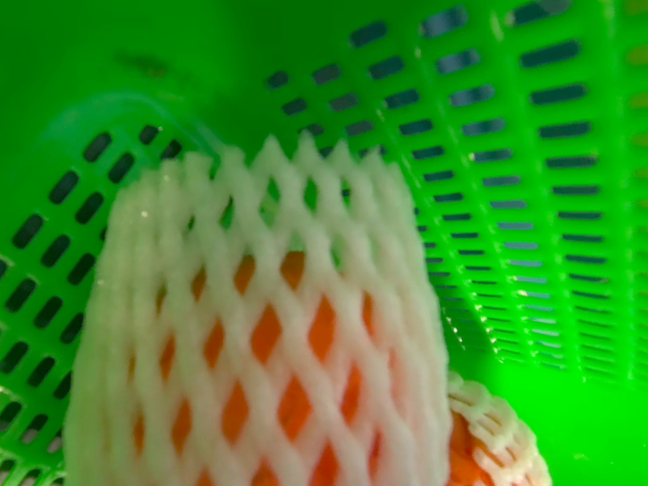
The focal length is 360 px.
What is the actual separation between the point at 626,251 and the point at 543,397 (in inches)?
3.40

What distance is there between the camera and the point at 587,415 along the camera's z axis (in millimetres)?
147

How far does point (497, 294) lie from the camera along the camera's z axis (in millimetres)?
118

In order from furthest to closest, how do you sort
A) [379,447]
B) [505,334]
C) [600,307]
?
[505,334] > [600,307] > [379,447]

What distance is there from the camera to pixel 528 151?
0.248 ft

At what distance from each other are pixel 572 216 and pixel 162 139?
9.2cm

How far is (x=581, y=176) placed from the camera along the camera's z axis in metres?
0.076

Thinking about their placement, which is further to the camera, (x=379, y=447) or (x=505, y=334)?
(x=505, y=334)

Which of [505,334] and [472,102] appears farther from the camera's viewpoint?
[505,334]

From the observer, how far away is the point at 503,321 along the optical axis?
0.130 m

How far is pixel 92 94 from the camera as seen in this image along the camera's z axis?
0.224 ft

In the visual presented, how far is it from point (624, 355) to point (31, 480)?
0.166 m

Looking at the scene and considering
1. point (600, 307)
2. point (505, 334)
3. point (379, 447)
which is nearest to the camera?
point (379, 447)

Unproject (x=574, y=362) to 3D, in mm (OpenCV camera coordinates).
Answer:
(80, 37, 134)

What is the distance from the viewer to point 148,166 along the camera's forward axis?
0.264 feet

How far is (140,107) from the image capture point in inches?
3.00

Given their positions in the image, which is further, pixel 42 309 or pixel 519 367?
pixel 519 367

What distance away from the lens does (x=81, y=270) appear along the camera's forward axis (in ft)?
0.252

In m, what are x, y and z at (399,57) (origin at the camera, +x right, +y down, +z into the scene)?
(0.013, -0.031, 0.067)

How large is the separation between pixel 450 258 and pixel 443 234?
11 mm

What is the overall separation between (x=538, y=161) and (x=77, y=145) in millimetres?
94

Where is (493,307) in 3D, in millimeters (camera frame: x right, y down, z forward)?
(52, 19, 126)

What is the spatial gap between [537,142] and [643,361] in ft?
0.276
